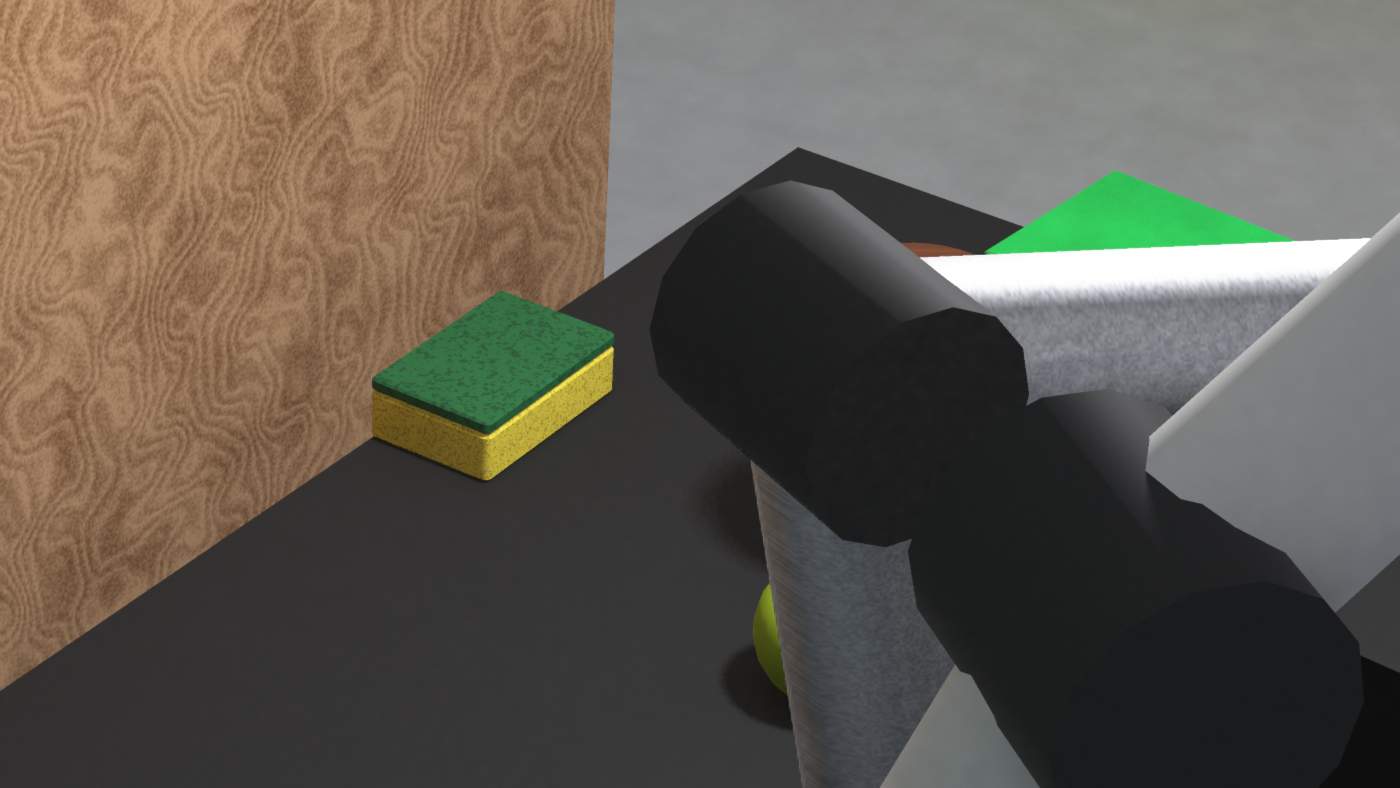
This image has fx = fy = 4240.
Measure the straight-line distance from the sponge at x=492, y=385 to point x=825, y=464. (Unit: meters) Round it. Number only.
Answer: 0.9
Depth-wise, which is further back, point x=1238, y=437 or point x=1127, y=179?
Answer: point x=1127, y=179
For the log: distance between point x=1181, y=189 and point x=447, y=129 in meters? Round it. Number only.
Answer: 1.5
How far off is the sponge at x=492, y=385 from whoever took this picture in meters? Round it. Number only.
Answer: 1.8
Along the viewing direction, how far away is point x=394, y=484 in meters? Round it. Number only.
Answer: 1.8
